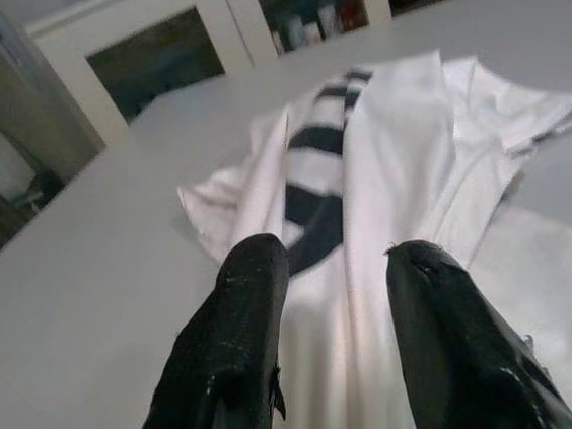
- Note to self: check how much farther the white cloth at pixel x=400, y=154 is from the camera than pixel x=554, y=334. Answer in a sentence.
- That's about 6.0 centimeters.
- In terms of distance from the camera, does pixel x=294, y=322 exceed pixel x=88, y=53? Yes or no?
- no
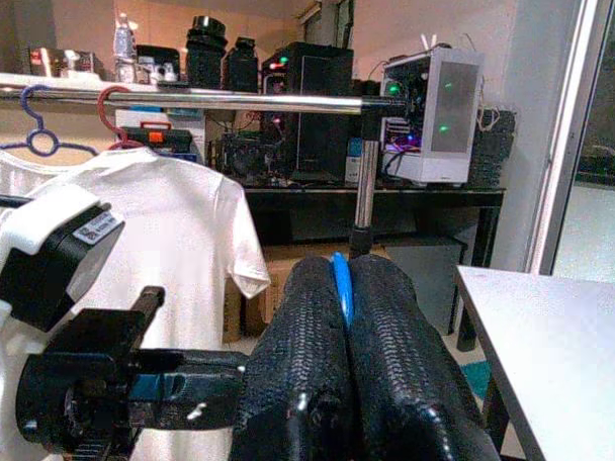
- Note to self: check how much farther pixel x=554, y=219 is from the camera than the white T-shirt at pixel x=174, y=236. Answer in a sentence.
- That's about 84.1 centimeters.
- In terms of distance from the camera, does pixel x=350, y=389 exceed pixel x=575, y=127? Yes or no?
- no
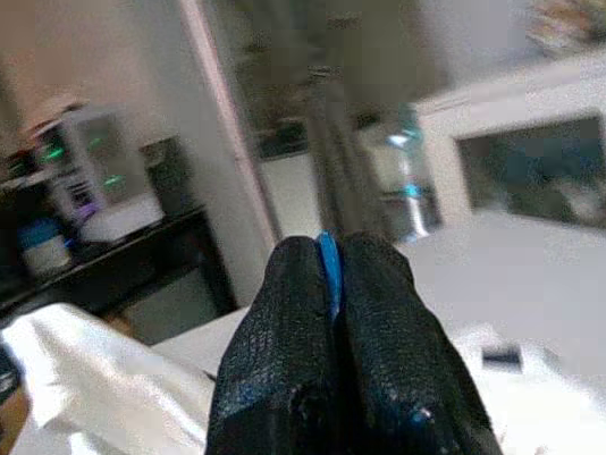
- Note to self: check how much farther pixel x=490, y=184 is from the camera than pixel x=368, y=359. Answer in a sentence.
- That's about 85.3 centimeters.
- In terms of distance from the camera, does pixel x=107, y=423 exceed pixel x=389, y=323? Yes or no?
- yes
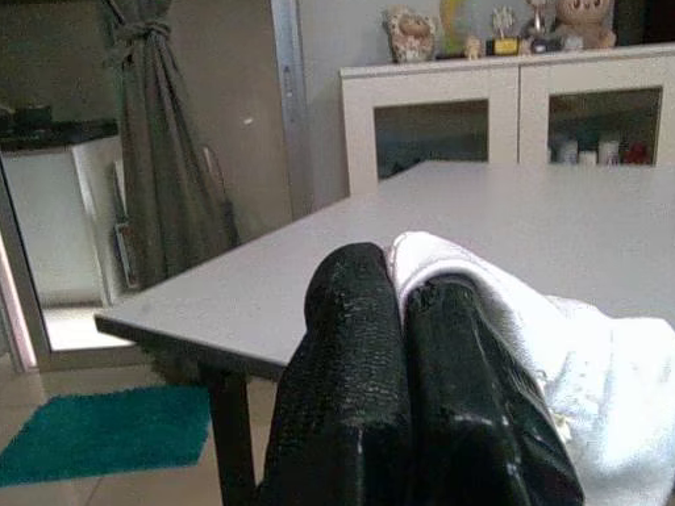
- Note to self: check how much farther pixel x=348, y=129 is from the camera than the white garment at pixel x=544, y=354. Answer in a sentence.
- That's about 100.0 centimeters.
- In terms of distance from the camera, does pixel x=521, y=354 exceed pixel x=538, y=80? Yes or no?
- no
